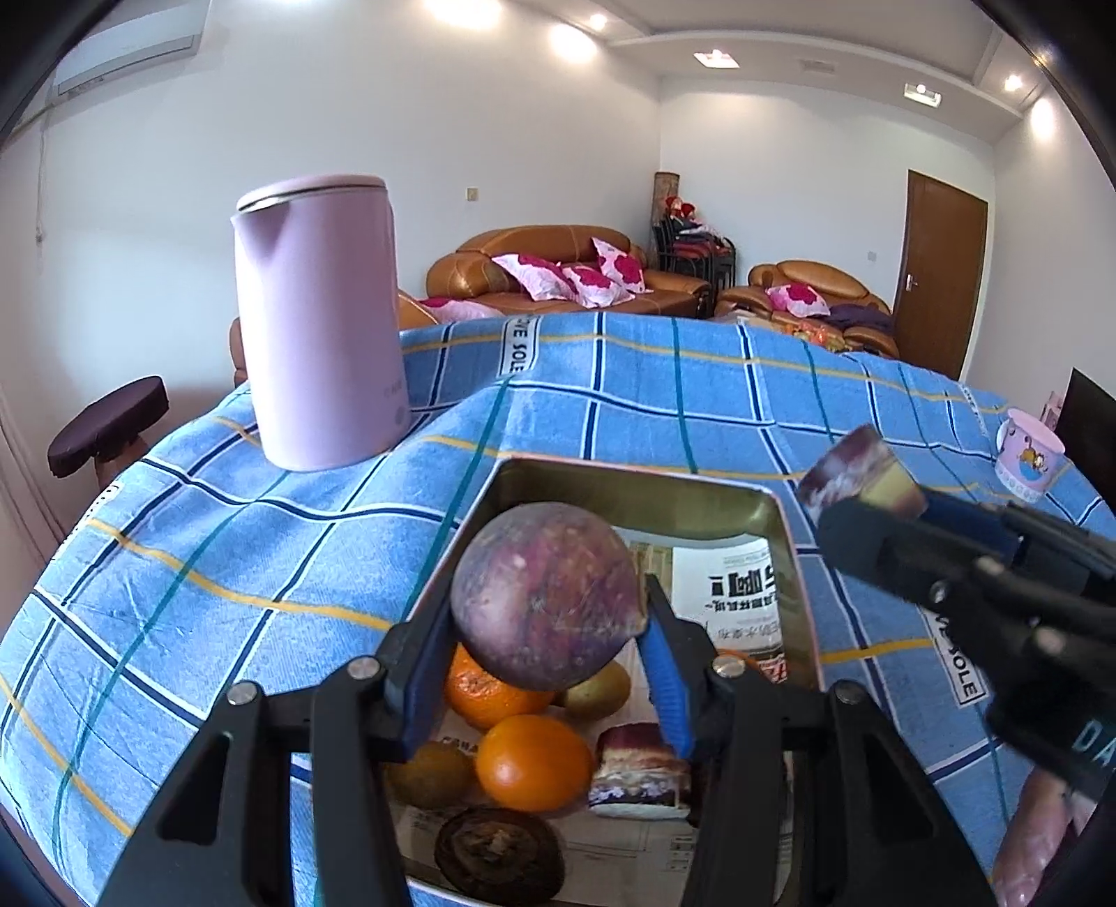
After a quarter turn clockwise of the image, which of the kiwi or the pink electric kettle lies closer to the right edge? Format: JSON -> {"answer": "the pink electric kettle"}
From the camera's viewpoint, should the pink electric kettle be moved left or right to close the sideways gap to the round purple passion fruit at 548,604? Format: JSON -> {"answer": "right"}
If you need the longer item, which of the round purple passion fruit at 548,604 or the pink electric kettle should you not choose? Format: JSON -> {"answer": "the round purple passion fruit"}
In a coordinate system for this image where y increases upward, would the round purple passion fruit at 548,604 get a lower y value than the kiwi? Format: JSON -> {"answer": "no"}
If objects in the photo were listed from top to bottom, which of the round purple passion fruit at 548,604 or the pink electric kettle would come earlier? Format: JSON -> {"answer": "the pink electric kettle"}
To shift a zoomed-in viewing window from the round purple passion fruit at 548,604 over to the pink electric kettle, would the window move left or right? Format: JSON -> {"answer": "left"}
